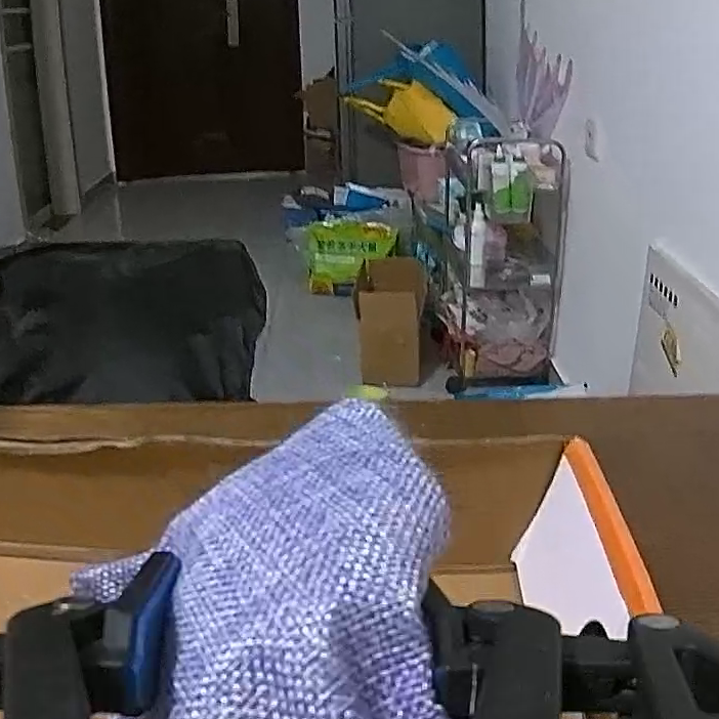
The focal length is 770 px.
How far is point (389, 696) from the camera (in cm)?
9.6
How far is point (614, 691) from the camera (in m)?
0.088
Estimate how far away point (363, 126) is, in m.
2.669
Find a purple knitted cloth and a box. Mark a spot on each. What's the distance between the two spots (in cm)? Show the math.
Purple knitted cloth: pixel (295, 672), depth ~ 9.4 cm
Box: pixel (392, 288), depth ~ 206.1 cm
Offset in the image plane ~ 43.6 cm
Depth offset = 206.1 - 9.4 = 196.7 cm
Distance = sqrt(offset in the image plane**2 + depth offset**2) = sqrt(43.6**2 + 196.7**2) = 201.5 cm
